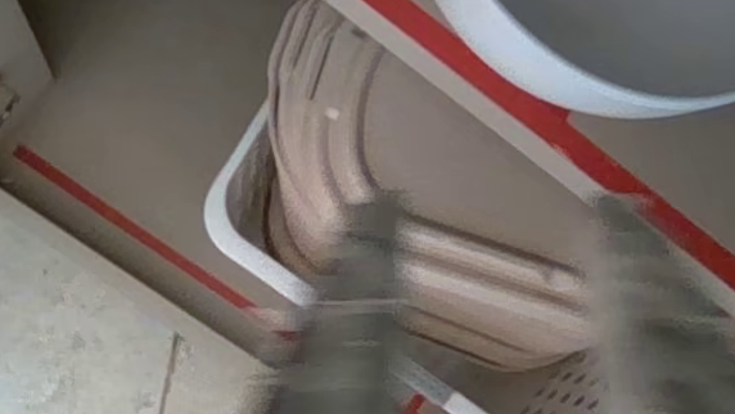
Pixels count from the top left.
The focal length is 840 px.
Is point column 460, row 270 less than 450 mm out from the lens? Reply YES or NO.
Answer: YES
Please report the distance between the lens and point column 112, row 39. A rough figure will do. Reply in plain English.
Answer: Roughly 632 mm from the viewpoint.
In the actual world, point column 470, row 318 is how far from point column 122, row 309? A rough figure will do. Reply in plain English.
Answer: About 346 mm.
At what distance from the camera does point column 122, row 309 appear? A rough figure will do. Reply in plain English.
Answer: About 676 mm from the camera.
I'm checking: point column 514, row 203 further than 400 mm from the camera? Reply YES or NO.
Answer: NO
Of the two, point column 315, row 140 and point column 470, row 318, which is closest to the camera? Reply in plain English.
Answer: Looks like point column 315, row 140.
